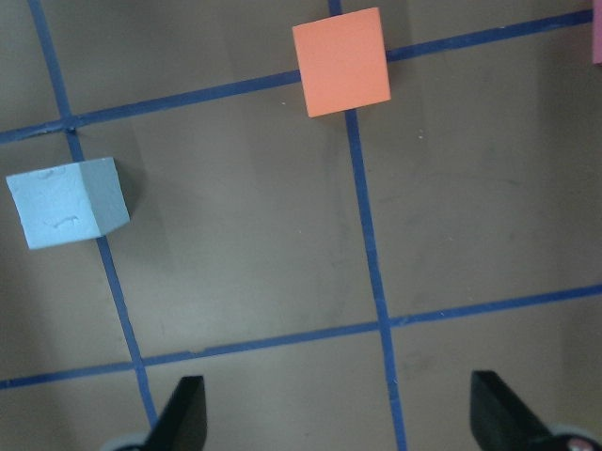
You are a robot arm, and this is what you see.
Query: What is the distance between the camera and the spot at (538, 272), in centimeters? Roughly is fine. Digits only.
Result: 40
Query: What's the distance between the spot at (537, 321) and the spot at (209, 286), in centimeters? Roughly is fine. Digits only.
Result: 31
Query: Estimate the camera's range to the spot at (584, 241). Measure in centimeters. Roughly is fine. Digits only.
Result: 39
Query: Quick one: depth of the spot at (382, 157), in centimeters? Roughly is fine. Digits only.
Result: 38
Query: Tell me the distance from the viewpoint to the spot at (209, 286). Measure in centimeters. Roughly is fine. Digits only.
Result: 41
Query: the depth at the spot at (537, 321), in centimeters? Roughly is fine. Digits only.
Result: 41
Query: Give an estimate of the distance between the spot at (584, 241) and the spot at (538, 272). Measure in centimeters. Roughly is fine. Digits only.
Result: 5
